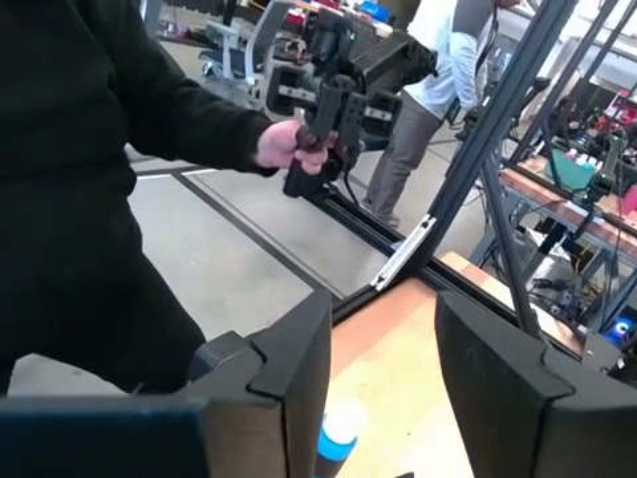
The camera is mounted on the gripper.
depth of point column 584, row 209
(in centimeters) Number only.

165.6

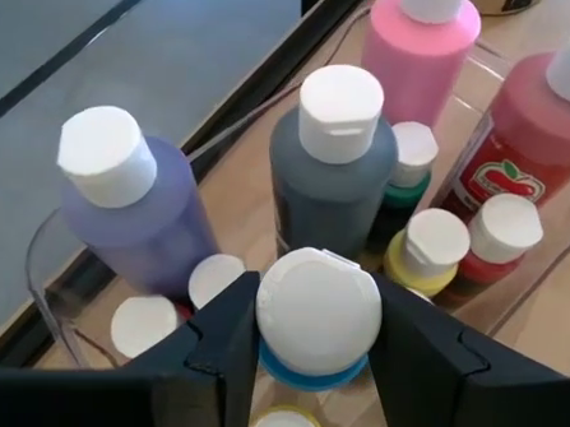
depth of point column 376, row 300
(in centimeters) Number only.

9.0

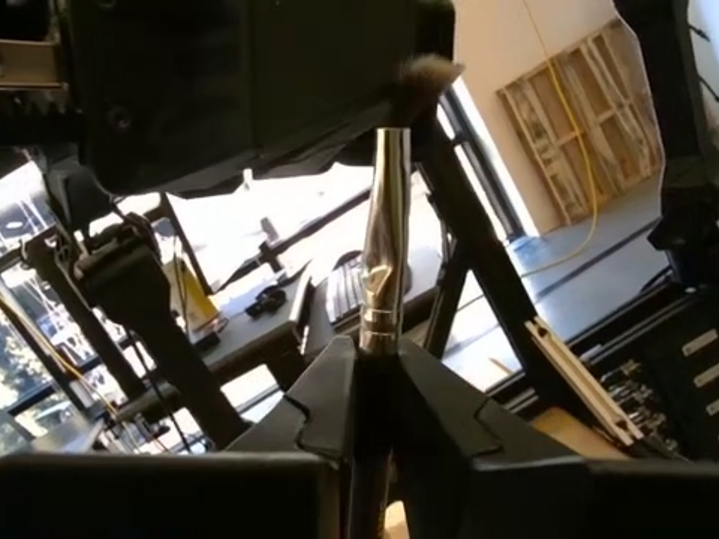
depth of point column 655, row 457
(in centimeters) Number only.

46.4

